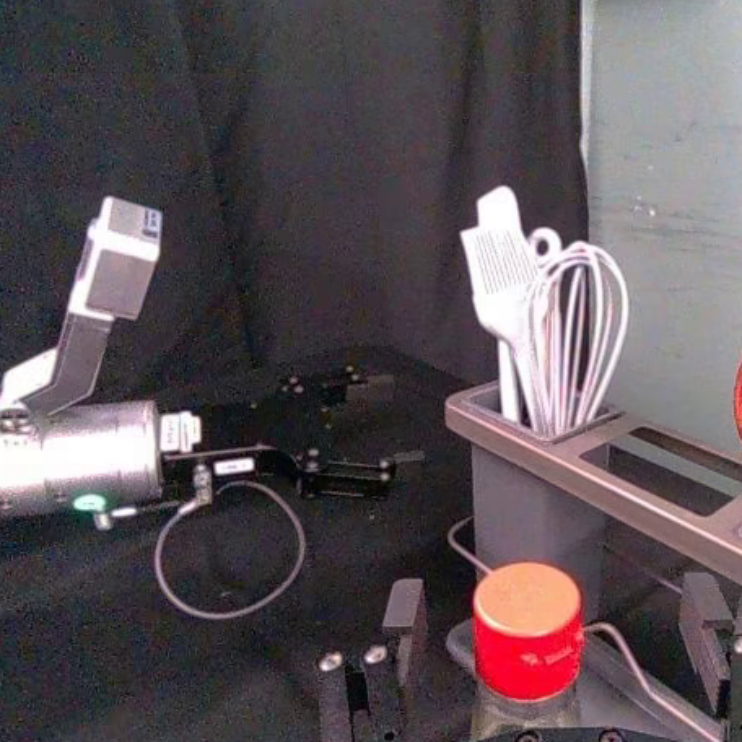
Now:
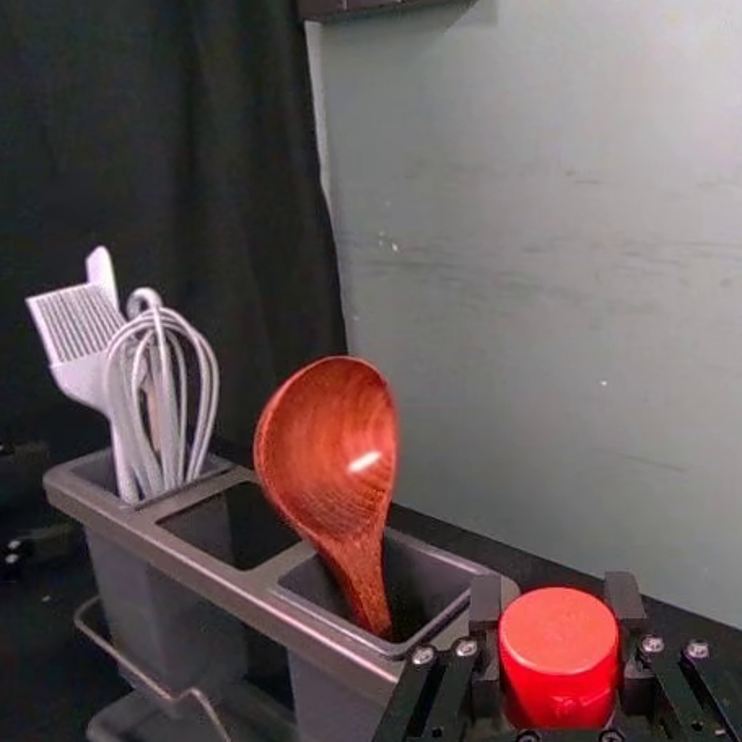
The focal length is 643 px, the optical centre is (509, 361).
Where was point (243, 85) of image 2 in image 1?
[518, 47]
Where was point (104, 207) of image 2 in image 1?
[390, 165]
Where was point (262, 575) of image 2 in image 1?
[726, 523]
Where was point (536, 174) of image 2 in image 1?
out of view
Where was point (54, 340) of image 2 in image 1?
[482, 273]
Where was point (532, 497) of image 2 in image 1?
out of view
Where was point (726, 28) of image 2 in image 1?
out of view
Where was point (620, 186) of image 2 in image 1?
out of view
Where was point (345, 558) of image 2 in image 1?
out of view
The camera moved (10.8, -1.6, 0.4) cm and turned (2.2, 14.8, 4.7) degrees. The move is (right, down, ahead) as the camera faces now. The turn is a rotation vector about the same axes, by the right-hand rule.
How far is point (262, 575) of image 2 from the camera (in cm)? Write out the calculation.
Same point in image 1: (726, 523)
Lens distortion: small
With the camera's turn undone = (726, 523) rotated by (-2.2, -14.8, -4.7) degrees = (566, 529)
Shift in x = 566 − 262 = 304 px
Pixels from centre = 566 − 509 = 57 px
Depth = (focal length × move right − pixels from centre × move ahead) ÷ shift = (643 × 10.8 − 57 × 0.4) ÷ 304 = (6944.4 − 22.8) ÷ 304 = 6921.6 ÷ 304 = 22.8 cm
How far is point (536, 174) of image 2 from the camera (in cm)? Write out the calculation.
Same point in image 1: out of view, so can't triangulate
Depth ≈ 75.0 cm
